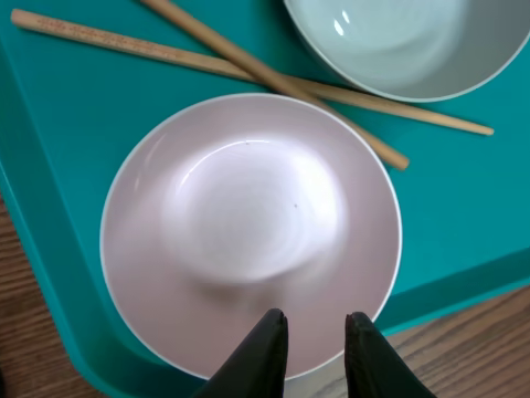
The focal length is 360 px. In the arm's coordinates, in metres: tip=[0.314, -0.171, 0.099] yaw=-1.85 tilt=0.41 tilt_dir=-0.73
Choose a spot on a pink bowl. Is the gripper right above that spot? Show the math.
Pink bowl: at (252, 217)
Spot straight below the gripper: (282, 249)
Offset right in the picture ≈ -0.015 m
Offset up in the picture ≈ 0.016 m
Picture right, in the arm's axes = (cos(yaw), sin(yaw)) = (cos(-1.85), sin(-1.85)) = (-0.276, -0.961)
Picture up, in the arm's axes = (-sin(yaw), cos(yaw)) = (0.961, -0.276)
Move = offset right × picture right + offset up × picture up = -0.015 × (-0.276, -0.961) + 0.016 × (0.961, -0.276) = (0.020, 0.010) m
Goal = tip + move = (0.314, -0.171) + (0.020, 0.010) = (0.334, -0.161) m
Length of the move = √(0.020² + 0.010²) = 0.022 m
Lined up (within 0.02 m)? 0.022 ≥ 0.02, so no
